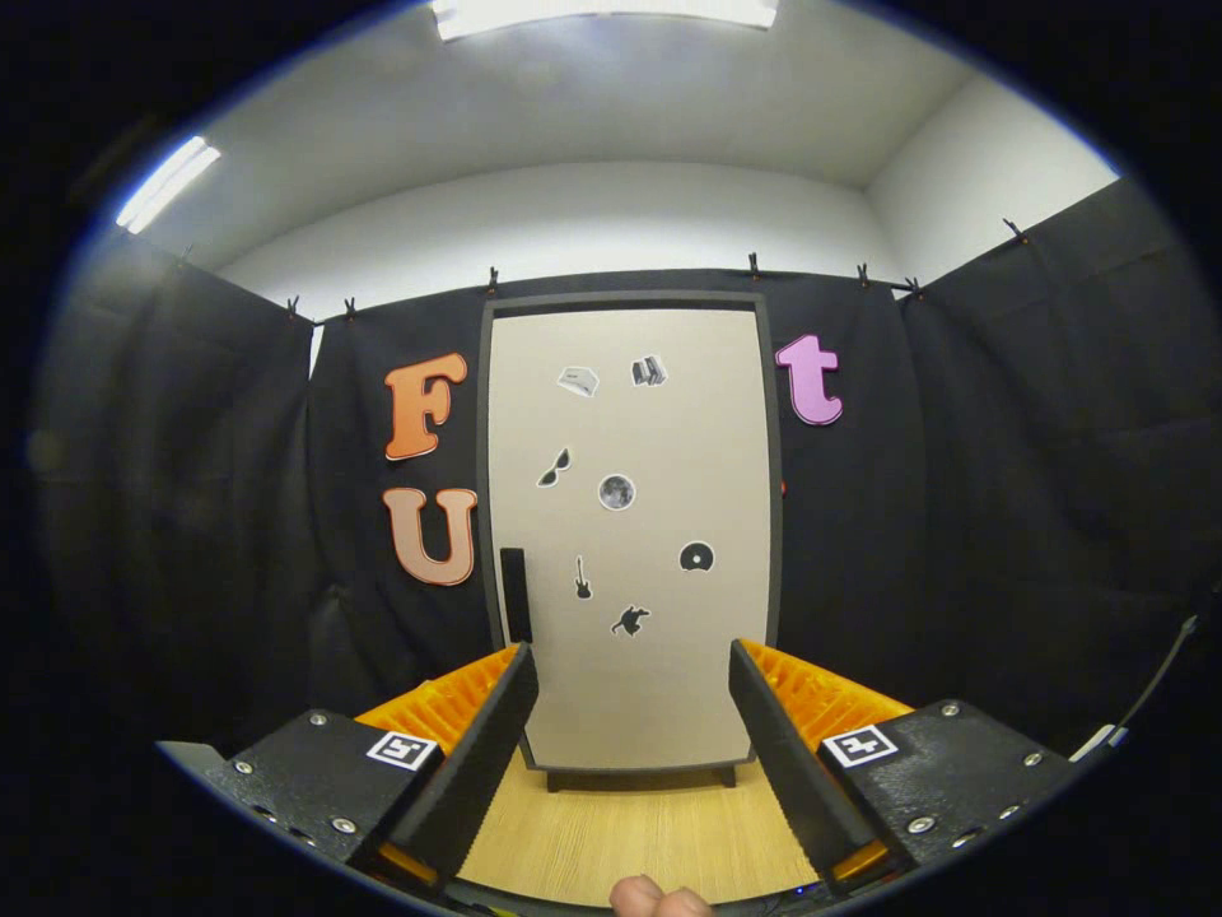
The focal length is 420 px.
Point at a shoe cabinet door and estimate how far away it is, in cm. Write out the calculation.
Position in the image: (633, 535)
Edges: (490, 534), (780, 530)
Size in pixels = √((780 - 490)² + (534 - 530)²) = 290 px
Actual size ≈ 35.0 cm
Distance from the camera = focal length · actual size / size in pixels = 420 · 35.0 / 290 = 50.7 cm
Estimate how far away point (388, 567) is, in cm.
99.9
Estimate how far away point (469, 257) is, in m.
1.504
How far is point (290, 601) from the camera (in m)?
0.795
